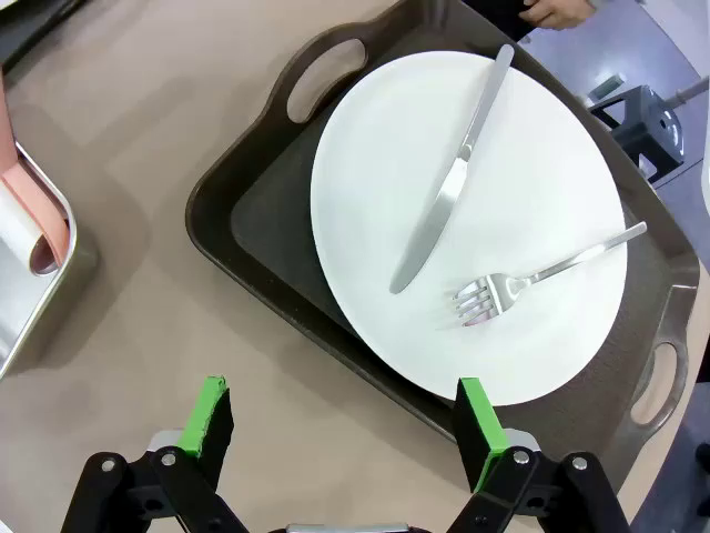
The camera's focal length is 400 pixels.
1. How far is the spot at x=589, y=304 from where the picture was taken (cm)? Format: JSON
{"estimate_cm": 26.5}
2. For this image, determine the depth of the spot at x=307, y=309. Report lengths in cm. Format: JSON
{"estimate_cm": 23.8}
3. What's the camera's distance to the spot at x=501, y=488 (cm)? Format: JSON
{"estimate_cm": 8.0}
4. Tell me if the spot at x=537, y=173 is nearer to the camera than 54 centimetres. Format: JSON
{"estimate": true}
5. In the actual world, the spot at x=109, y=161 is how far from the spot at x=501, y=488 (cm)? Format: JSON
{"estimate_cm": 28.2}
